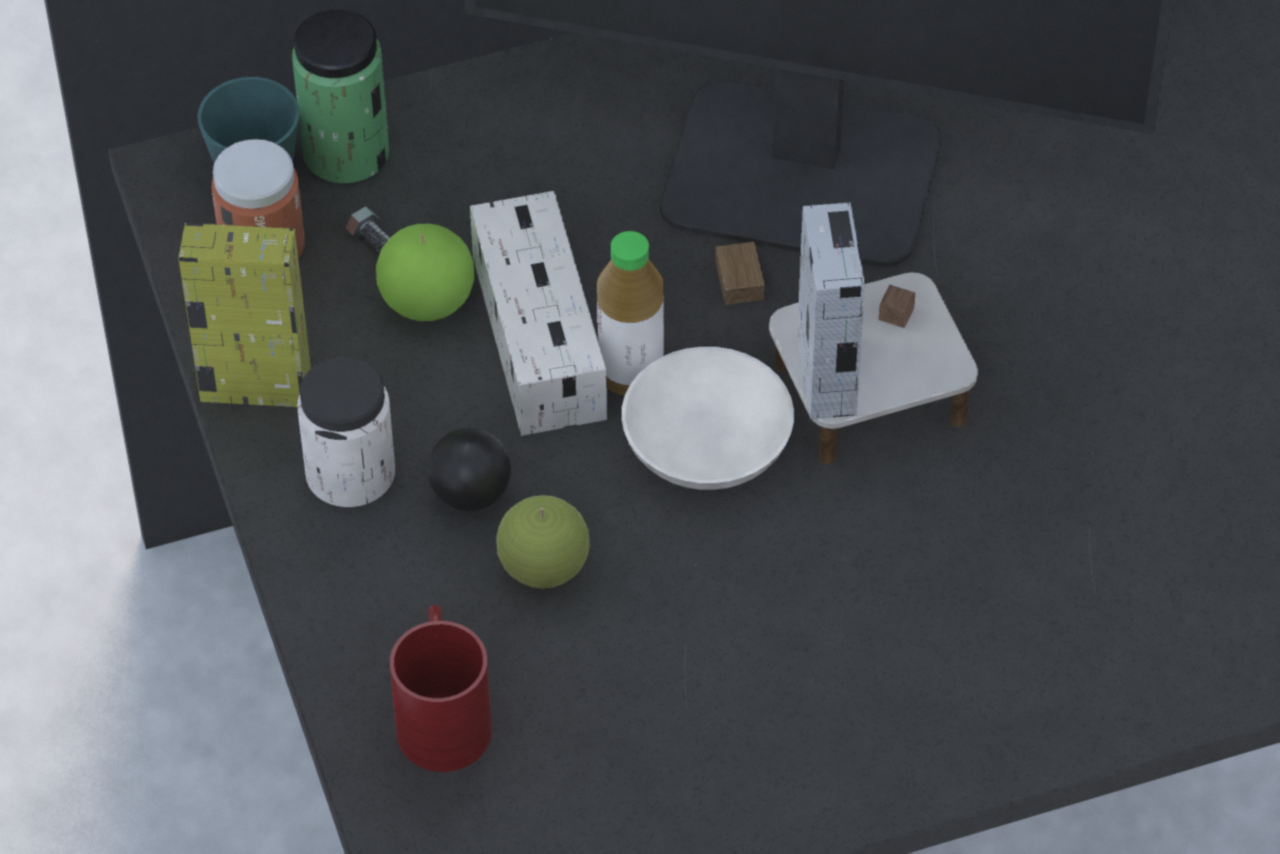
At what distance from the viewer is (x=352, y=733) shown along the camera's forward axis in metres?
3.008

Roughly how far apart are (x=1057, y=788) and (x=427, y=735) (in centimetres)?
48.2

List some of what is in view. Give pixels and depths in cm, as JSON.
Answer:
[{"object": "bottle", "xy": [629, 311], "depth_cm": 311.9}, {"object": "block", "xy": [739, 273], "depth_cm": 325.8}]

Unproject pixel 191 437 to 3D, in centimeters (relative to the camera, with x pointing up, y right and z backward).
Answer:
(-1.1, -46.2, -401.9)

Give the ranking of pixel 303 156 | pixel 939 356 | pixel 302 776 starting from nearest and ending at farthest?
pixel 939 356, pixel 303 156, pixel 302 776

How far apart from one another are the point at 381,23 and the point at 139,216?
1.352ft

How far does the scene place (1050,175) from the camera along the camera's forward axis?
3.350 m

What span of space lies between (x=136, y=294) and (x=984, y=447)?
40.10 inches

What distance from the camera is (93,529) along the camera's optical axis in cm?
415.7

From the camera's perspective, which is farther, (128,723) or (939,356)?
(128,723)

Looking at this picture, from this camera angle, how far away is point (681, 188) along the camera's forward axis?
131.11 inches

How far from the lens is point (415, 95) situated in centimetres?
341.0

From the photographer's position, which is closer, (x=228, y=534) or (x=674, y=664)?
(x=674, y=664)

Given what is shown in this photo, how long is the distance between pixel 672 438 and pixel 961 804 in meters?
0.410

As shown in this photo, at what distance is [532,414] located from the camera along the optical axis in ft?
10.375

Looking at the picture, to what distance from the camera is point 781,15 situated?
3193mm

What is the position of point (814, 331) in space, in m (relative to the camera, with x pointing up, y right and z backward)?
(0.074, 0.135, -3.026)

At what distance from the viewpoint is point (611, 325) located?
3.140 m
